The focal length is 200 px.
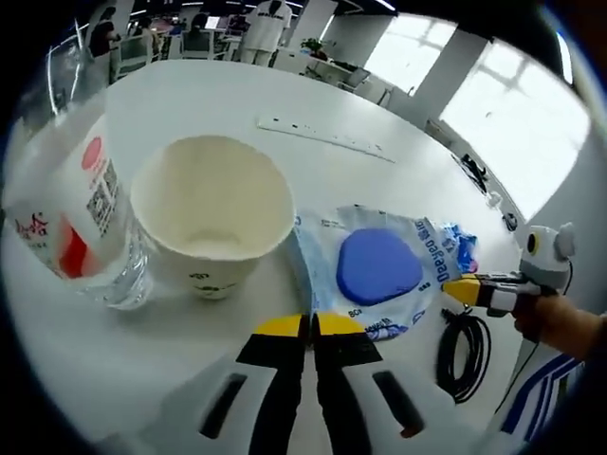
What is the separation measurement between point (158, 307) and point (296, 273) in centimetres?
10.6

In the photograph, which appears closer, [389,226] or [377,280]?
[377,280]

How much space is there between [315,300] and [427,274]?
147mm

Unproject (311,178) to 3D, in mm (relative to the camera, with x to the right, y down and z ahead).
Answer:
(3, -55, 231)

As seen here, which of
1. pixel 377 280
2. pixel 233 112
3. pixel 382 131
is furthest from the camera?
pixel 382 131

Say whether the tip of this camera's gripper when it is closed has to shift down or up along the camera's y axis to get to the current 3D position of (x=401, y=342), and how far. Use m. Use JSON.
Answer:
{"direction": "down", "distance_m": 0.056}

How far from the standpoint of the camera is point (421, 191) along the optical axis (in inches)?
13.78

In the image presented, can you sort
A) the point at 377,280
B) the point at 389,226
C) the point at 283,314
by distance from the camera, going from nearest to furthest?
the point at 283,314, the point at 377,280, the point at 389,226

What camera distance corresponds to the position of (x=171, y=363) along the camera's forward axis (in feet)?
0.253

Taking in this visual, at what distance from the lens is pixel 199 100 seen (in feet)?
0.876

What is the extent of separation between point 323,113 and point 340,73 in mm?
3159

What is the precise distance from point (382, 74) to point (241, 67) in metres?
3.731

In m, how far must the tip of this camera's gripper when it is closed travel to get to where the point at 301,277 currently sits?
0.026

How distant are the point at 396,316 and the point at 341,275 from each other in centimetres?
6.7

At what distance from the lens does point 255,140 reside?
0.238 metres

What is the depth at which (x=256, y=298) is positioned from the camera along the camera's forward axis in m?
0.128

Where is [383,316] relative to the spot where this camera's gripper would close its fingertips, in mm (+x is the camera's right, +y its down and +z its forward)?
(67, 28, 27)

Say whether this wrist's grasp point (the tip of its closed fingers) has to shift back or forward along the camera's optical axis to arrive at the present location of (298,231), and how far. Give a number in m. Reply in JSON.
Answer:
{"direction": "forward", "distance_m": 0.047}

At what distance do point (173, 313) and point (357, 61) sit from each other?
16.760 ft

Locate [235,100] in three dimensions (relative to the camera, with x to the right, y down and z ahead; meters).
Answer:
(-0.138, -0.234, 0.303)

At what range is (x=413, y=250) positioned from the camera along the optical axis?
214 mm

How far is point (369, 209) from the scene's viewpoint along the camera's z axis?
0.746ft

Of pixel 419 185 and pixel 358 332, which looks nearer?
pixel 358 332

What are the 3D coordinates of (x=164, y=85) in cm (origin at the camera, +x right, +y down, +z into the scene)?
(-32.5, -31.3, 27.3)

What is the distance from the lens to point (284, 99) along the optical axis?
0.382 m

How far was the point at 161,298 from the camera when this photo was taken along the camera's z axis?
0.099m

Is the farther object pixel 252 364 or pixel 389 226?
pixel 389 226
